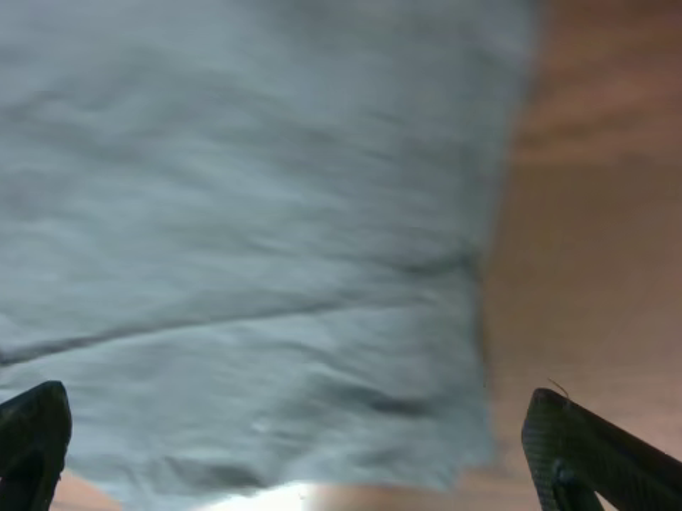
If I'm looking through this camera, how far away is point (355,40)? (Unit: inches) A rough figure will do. Roughly 8 in
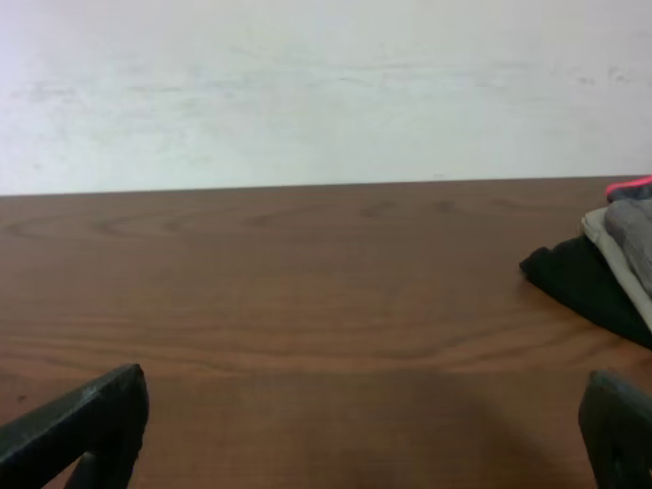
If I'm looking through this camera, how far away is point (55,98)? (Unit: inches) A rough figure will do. Roughly 23 in
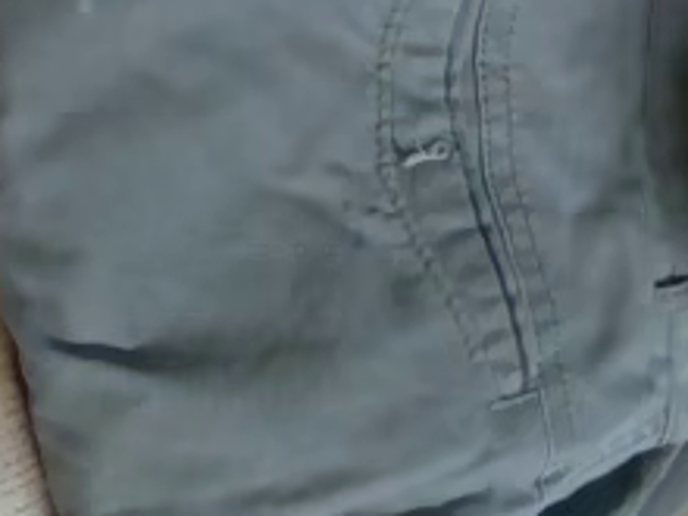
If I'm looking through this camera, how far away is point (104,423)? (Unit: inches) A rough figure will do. Roughly 9 in
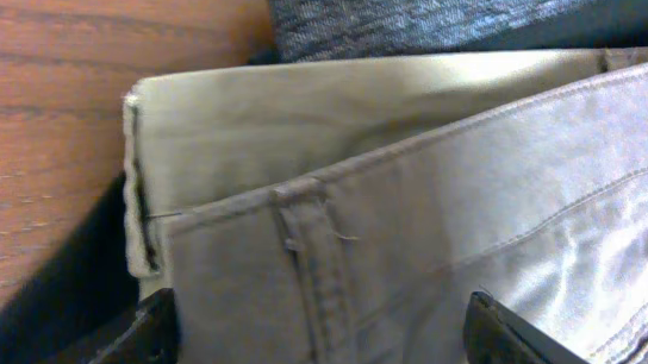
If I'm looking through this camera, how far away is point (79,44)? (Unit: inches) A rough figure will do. Roughly 4 in
